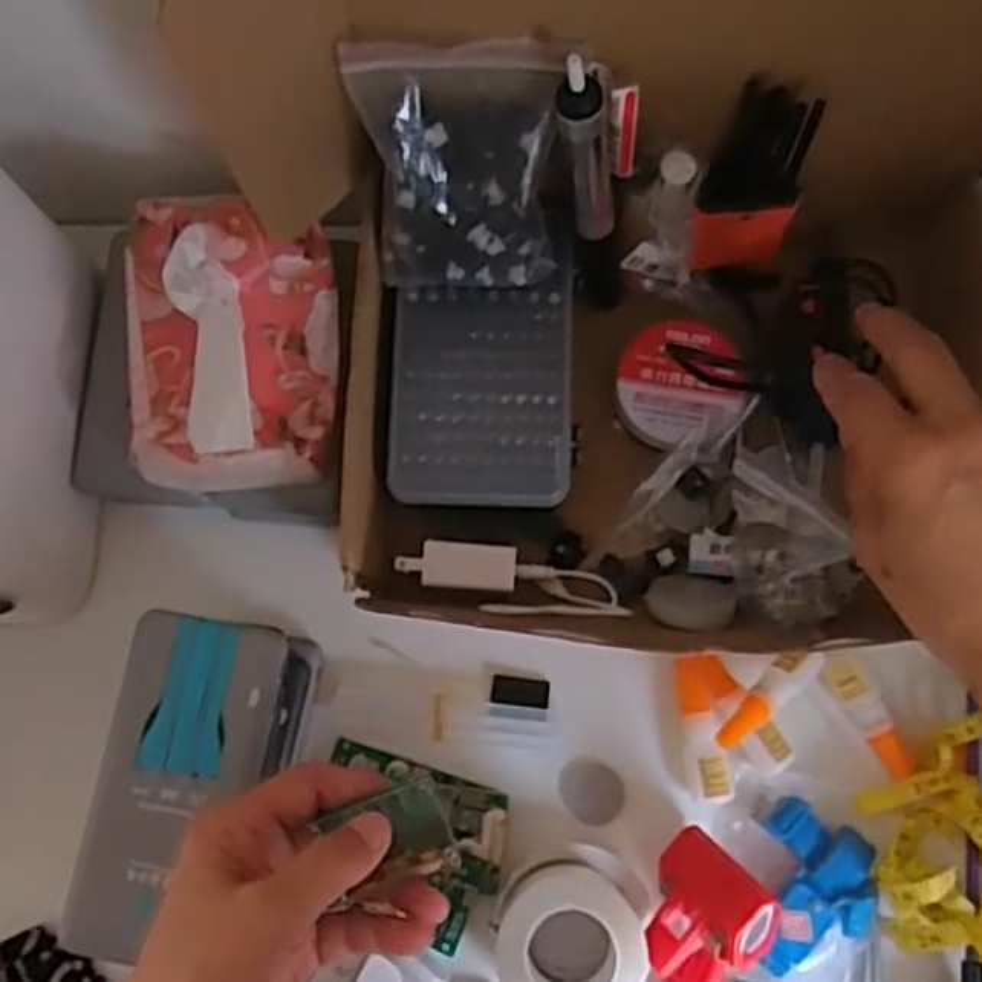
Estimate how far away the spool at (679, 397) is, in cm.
49.9
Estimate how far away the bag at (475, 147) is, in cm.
42.2
